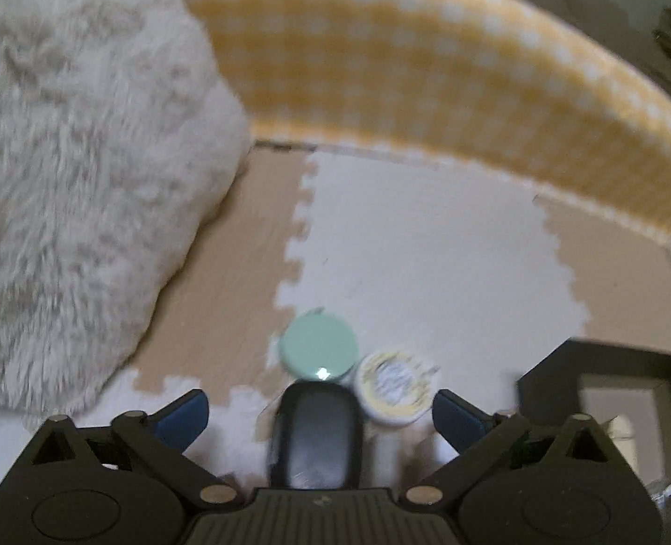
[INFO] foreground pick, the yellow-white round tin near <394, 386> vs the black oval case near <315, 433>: black oval case
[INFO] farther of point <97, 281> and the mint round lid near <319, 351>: mint round lid near <319, 351>
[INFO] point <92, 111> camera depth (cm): 14
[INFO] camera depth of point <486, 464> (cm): 7
